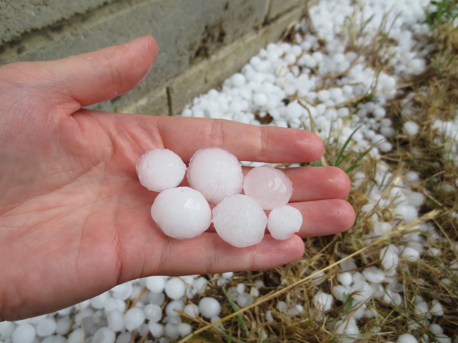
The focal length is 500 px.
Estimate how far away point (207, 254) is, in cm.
21.6
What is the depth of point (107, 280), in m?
0.204
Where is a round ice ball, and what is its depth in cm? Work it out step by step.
Position in the image: (181, 212)
Edges: (152, 205), (210, 220)
Apparent span = √((210 - 152)² + (220 - 205)²) = 60 px
True span ≈ 2.6 cm
Depth = focal length × true span / apparent span = 500 × 2.6 / 60 = 21.7 cm
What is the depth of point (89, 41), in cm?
25.6
